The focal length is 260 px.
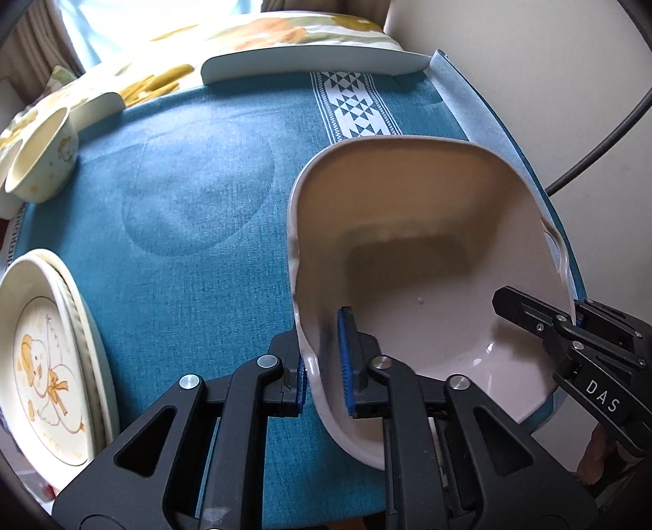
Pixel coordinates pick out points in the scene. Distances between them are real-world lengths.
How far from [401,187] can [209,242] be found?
4.84 inches

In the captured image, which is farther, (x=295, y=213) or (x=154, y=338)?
(x=154, y=338)

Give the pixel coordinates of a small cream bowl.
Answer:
(44,161)

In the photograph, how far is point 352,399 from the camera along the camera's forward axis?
68 millimetres

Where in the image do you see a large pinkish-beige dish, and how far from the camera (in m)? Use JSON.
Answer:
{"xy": [428, 227], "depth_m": 0.163}

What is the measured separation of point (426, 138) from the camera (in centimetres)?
11.4

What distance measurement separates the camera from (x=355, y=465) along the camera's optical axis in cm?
11.5

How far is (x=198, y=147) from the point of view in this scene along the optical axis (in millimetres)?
175

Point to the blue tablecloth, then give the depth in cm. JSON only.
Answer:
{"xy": [201, 182], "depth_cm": 16.5}

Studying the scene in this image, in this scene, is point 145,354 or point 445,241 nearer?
point 145,354

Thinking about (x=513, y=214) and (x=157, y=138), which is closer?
(x=513, y=214)

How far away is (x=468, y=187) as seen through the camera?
0.140 meters

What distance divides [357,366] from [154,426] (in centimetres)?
6.6

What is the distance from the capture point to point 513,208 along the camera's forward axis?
126 millimetres

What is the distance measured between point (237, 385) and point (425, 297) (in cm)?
12.2

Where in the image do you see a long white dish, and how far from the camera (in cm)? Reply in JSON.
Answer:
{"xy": [316, 60], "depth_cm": 20.4}

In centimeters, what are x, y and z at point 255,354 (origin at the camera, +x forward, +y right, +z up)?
(13.3, -3.9, -5.0)

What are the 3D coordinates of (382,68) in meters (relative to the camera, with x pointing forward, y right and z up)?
(0.222, 0.065, 0.224)

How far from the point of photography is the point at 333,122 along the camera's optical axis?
0.196 metres

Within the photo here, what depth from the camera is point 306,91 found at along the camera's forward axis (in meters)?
0.209

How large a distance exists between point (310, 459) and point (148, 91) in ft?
2.674
